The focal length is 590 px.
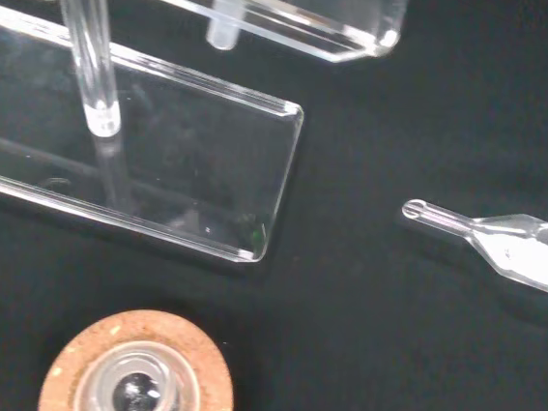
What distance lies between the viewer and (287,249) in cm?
30.9

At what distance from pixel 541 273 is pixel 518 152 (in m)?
0.075

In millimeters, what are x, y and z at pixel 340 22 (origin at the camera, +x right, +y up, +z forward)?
(16, 45, 146)

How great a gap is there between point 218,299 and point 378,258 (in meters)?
0.088

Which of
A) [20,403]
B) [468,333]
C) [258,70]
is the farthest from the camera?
[258,70]

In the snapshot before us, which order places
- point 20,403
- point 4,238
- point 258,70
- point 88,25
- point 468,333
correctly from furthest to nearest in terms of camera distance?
point 258,70
point 468,333
point 4,238
point 20,403
point 88,25

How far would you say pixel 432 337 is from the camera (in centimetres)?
30.7

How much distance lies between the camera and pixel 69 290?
0.926 feet

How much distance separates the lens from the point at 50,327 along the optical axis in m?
0.275

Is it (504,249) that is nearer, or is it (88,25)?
(88,25)

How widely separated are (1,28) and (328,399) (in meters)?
0.258

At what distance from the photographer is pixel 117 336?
262mm

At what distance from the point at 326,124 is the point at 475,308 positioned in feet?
0.424

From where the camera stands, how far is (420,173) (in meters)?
0.338

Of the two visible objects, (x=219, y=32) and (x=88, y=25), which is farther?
(x=219, y=32)

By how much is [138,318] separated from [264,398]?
0.071 m

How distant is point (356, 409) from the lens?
0.288 metres

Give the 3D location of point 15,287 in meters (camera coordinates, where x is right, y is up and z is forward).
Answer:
(-0.121, -0.038, 0.279)

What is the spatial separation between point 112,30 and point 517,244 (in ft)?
0.831

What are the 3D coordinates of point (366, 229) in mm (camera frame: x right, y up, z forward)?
(50, -13, 321)

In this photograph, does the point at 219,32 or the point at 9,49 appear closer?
the point at 9,49

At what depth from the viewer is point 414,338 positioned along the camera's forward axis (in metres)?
0.305

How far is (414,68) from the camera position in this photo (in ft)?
1.187
